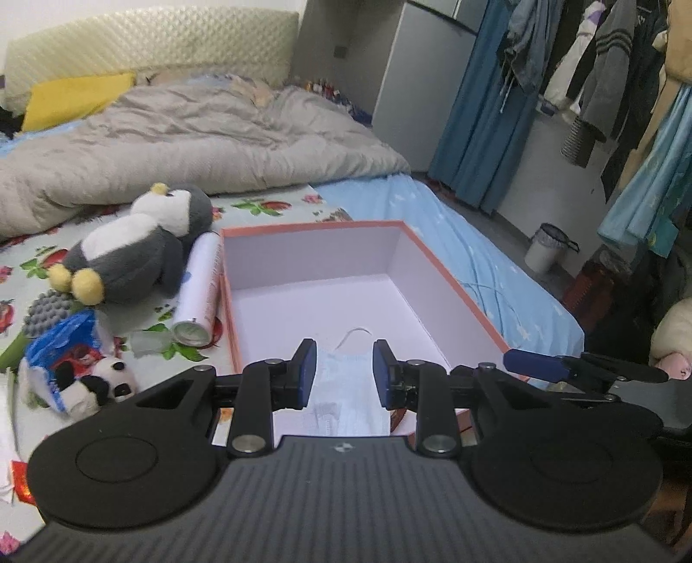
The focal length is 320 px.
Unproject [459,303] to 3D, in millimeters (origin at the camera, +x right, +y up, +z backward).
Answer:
(163, -45, -440)

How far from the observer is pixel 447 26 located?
1.58 m

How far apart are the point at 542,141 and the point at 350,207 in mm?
1855

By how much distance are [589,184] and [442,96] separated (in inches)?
47.29

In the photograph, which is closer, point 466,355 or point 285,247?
point 466,355

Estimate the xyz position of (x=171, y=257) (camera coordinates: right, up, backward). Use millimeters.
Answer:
(-274, 22, -461)

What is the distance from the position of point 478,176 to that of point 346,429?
2.25 metres

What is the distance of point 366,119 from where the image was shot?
1.86 meters

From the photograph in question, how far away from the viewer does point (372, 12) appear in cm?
156.9

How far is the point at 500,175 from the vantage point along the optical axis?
81.95 inches

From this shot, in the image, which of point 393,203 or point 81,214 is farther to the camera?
point 393,203

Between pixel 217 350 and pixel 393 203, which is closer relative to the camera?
pixel 217 350

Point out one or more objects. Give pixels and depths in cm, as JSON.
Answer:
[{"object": "white spray can", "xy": [200, 290], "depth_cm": 42.7}, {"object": "face mask", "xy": [346, 389], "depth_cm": 39.1}]

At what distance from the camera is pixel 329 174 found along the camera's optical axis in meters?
0.84

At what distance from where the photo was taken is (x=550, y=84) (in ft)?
3.87

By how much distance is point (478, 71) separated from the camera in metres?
1.87

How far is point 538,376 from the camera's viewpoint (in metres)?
0.20

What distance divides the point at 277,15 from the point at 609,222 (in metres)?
2.01
